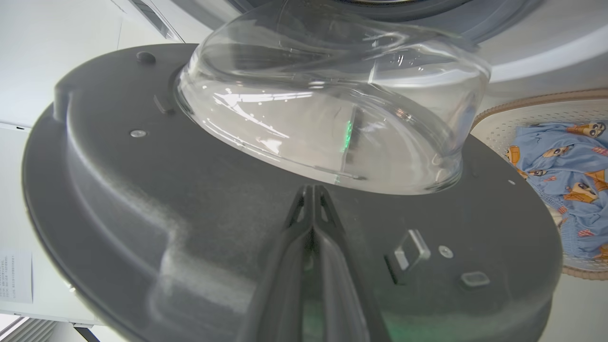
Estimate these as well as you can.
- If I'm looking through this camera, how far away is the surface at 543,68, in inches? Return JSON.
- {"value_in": 10.6}
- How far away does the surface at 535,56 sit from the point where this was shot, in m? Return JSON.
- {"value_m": 0.266}
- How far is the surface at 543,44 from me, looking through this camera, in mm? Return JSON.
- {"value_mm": 246}
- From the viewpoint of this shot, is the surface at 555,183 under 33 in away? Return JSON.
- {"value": true}
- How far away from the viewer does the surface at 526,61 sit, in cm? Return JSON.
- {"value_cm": 27.8}
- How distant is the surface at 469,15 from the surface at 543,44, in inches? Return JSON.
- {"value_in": 3.5}
